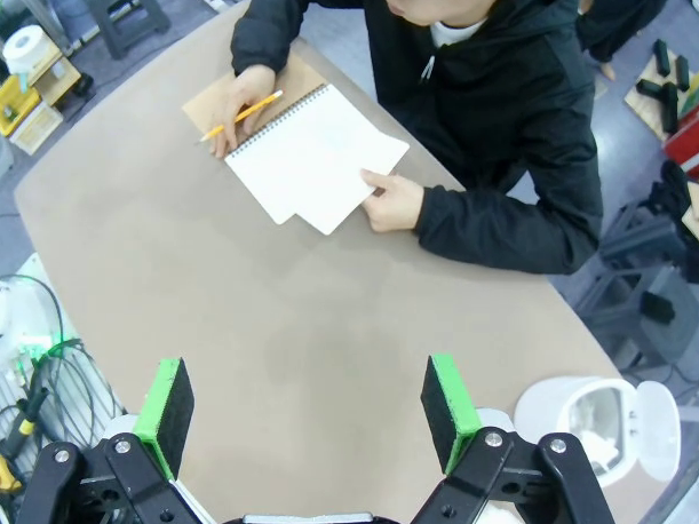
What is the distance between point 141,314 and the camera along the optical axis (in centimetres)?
55.5

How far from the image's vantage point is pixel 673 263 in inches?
46.16

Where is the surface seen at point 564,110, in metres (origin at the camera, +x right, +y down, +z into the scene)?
(0.282, -0.199, 0.470)

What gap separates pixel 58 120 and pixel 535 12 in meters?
1.992

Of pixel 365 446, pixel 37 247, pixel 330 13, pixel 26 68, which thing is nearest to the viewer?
pixel 365 446

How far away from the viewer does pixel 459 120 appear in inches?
25.29

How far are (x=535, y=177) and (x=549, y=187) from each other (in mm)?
30

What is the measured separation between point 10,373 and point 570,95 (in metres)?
1.057

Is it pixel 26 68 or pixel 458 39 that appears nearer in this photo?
pixel 458 39

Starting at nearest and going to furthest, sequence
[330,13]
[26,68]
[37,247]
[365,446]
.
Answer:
[365,446]
[37,247]
[26,68]
[330,13]

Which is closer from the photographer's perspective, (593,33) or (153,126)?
(153,126)

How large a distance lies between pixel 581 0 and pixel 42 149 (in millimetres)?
2868

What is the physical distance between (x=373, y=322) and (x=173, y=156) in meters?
0.404

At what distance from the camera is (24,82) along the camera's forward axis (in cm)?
129.9

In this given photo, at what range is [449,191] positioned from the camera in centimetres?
54.0

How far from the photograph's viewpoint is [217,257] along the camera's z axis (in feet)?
1.882

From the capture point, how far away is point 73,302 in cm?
55.6

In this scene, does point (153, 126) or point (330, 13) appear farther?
point (330, 13)

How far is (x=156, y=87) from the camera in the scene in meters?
0.638

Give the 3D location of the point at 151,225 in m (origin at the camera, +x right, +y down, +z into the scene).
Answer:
(-0.301, -0.056, 0.584)

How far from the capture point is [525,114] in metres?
0.514

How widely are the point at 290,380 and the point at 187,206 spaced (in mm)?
298

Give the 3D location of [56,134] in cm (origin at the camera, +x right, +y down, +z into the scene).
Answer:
(-138.7, -61.3, 156.2)
